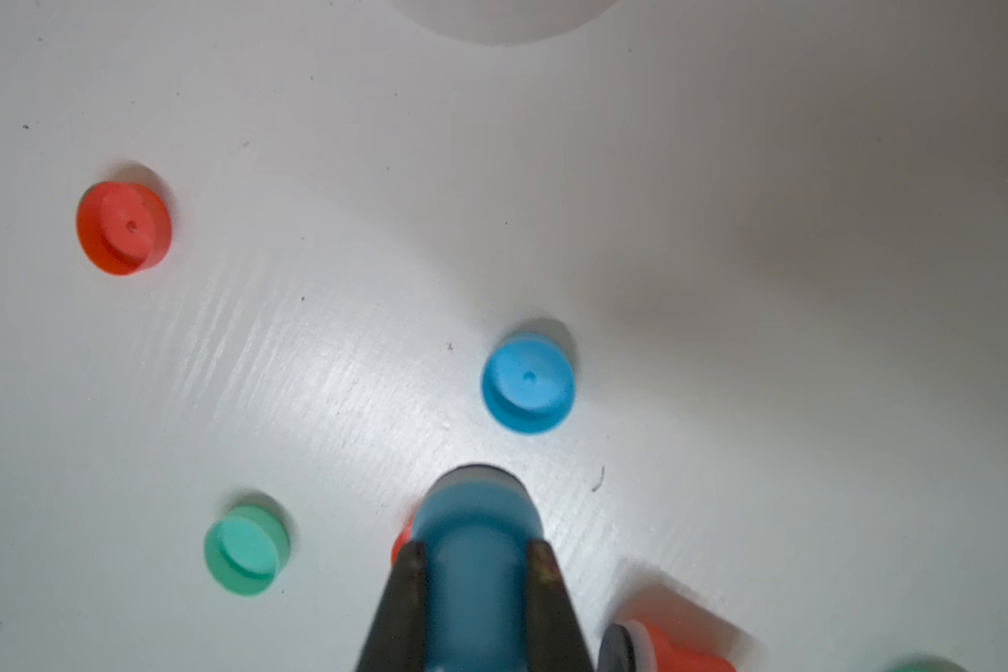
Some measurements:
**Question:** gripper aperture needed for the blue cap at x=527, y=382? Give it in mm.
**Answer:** It measures about 26 mm.

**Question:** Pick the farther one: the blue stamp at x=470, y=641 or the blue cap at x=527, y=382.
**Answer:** The more distant is the blue cap.

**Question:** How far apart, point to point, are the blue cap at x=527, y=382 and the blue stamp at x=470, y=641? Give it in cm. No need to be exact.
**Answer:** 8 cm or so.

